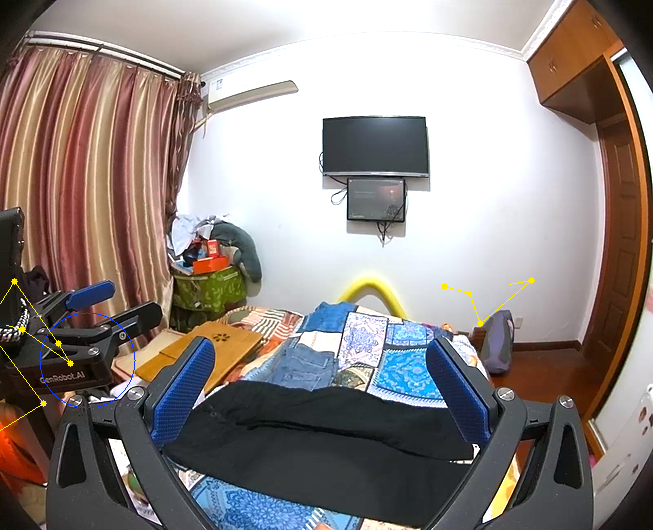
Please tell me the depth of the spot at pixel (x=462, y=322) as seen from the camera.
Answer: 163 cm
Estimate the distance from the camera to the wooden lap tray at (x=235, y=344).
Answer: 97 cm
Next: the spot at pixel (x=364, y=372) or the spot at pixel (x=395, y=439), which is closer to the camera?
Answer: the spot at pixel (x=395, y=439)
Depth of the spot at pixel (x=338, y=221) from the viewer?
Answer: 174 cm
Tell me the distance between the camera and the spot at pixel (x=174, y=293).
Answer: 172 cm
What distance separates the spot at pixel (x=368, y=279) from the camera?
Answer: 175 cm
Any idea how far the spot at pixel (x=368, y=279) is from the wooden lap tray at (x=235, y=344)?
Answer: 107 cm
